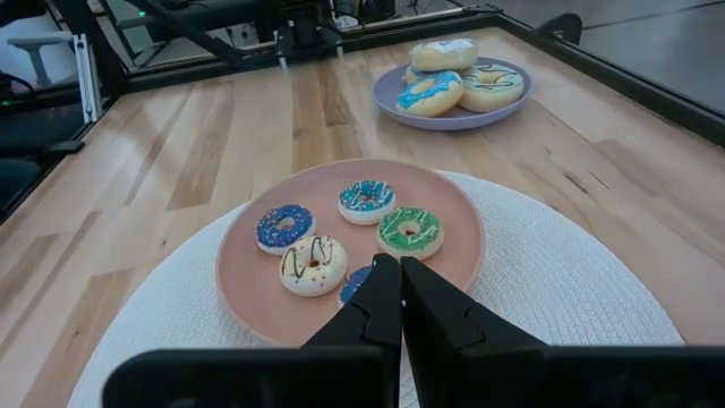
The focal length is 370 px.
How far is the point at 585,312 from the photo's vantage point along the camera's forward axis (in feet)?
0.75

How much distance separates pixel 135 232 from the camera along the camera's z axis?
35.0 centimetres

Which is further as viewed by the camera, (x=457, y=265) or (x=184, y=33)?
(x=184, y=33)

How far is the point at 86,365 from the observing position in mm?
243

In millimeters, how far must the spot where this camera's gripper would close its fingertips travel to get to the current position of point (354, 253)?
177

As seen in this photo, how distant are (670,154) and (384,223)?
0.28 meters

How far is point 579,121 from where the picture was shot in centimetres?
40.1

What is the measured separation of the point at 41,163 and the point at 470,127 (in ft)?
1.84

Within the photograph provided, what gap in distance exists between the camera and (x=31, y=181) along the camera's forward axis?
0.45m

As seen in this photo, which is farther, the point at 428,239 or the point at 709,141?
the point at 709,141

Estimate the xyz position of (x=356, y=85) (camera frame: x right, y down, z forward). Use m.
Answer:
(-0.006, -0.188, 0.561)

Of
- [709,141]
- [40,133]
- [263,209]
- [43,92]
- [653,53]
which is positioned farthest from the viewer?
[653,53]

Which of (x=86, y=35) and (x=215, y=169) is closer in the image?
(x=215, y=169)

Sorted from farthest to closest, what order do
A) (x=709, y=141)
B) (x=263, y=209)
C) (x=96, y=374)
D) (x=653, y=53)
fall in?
(x=653, y=53), (x=709, y=141), (x=263, y=209), (x=96, y=374)

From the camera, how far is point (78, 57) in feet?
1.96

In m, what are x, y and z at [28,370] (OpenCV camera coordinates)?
(-0.226, 0.110, 0.248)

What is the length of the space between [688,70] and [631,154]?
2.50 meters

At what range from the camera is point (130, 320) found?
26.7 centimetres

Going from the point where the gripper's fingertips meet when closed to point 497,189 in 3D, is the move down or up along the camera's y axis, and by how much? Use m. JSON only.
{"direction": "up", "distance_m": 0.035}

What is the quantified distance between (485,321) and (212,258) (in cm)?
28.2

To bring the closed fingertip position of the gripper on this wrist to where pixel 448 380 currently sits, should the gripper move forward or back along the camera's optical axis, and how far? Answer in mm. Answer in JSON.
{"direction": "back", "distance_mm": 45}

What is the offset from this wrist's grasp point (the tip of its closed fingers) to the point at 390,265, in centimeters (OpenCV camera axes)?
(-0.2, -0.3, -1.0)

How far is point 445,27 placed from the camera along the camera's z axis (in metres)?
0.69

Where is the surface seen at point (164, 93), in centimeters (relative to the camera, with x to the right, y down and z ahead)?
(-34.4, -20.2, 64.2)

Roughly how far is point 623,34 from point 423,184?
3.21m

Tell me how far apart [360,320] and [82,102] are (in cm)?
77.0

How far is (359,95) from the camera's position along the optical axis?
0.53 meters
